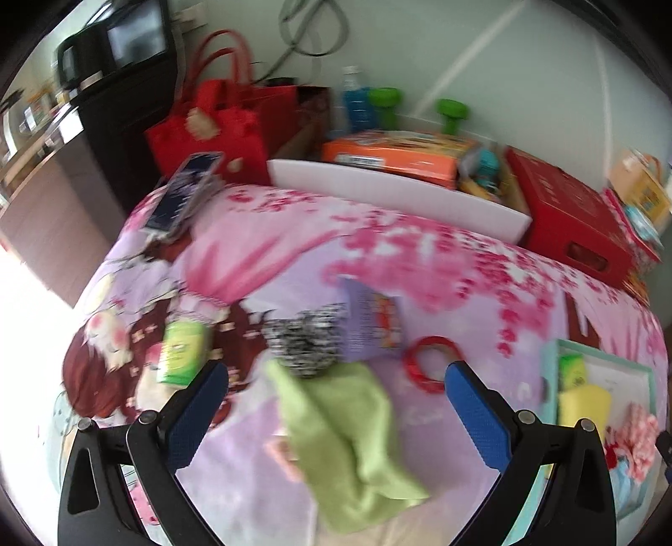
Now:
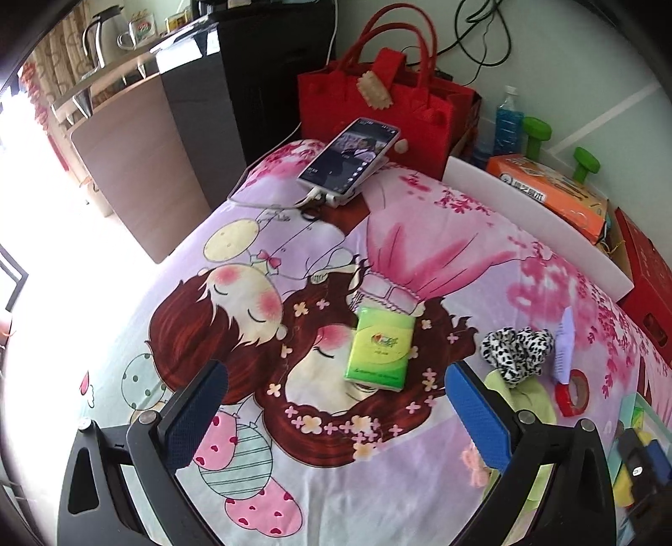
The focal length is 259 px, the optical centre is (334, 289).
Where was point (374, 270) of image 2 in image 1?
[189, 289]
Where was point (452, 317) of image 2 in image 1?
[250, 315]
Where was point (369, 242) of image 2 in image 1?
[188, 266]
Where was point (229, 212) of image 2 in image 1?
[101, 271]
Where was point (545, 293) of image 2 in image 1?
[379, 261]
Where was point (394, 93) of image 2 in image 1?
[219, 119]
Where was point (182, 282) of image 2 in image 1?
[75, 333]
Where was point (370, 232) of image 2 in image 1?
[191, 256]
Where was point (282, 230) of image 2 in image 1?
[128, 276]
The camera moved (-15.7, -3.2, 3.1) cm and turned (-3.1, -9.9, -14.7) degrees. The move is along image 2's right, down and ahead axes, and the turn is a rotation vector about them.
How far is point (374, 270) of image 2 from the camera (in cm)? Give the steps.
Match in image 1: (189, 289)
Lens distortion: too large to triangulate
Estimated depth ≈ 26.2 cm
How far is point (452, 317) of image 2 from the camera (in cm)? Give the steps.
Match in image 1: (250, 315)
Lens distortion: too large to triangulate
Estimated depth ≈ 23.5 cm
